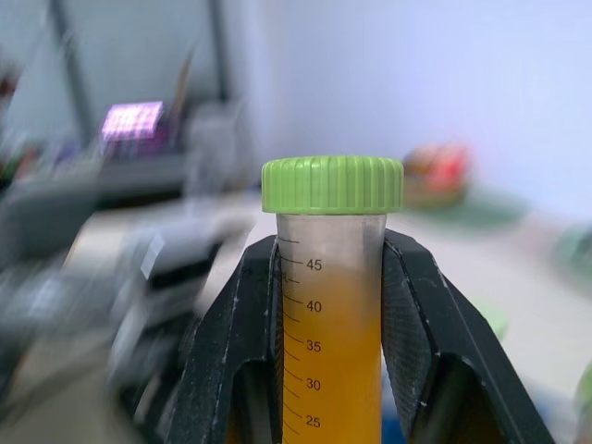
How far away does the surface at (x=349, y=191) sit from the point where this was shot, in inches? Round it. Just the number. 3
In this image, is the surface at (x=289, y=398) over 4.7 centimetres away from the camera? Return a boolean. True
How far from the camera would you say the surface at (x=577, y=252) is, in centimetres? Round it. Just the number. 47
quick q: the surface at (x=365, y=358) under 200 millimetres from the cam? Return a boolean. True
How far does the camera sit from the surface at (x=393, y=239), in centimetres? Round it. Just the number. 9
